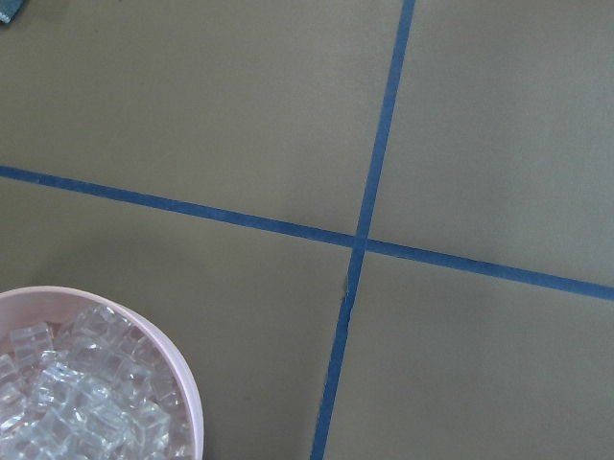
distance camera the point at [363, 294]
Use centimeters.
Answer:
~35.7cm
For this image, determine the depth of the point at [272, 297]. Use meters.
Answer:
~0.363m
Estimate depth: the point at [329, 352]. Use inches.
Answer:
~13.9in
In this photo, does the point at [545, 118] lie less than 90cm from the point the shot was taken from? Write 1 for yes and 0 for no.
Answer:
1
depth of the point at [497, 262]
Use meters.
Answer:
~0.353m
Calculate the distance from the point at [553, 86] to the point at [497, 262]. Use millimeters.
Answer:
~156mm
